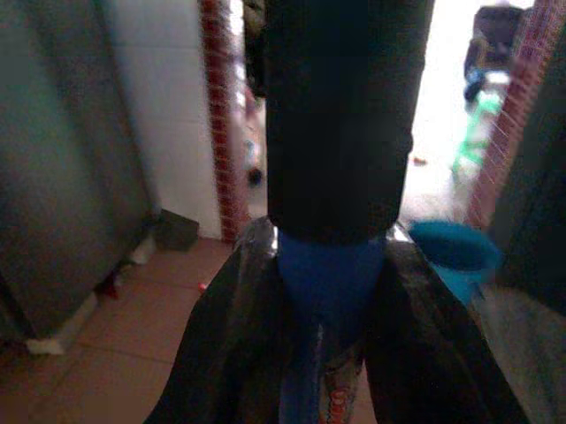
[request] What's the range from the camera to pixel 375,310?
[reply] 7.3 cm
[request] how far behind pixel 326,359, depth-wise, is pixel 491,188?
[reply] 109.8 cm
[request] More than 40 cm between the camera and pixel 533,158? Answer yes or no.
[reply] yes
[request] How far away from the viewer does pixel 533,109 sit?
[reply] 97.7 cm
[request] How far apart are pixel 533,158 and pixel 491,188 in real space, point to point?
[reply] 16.9 cm
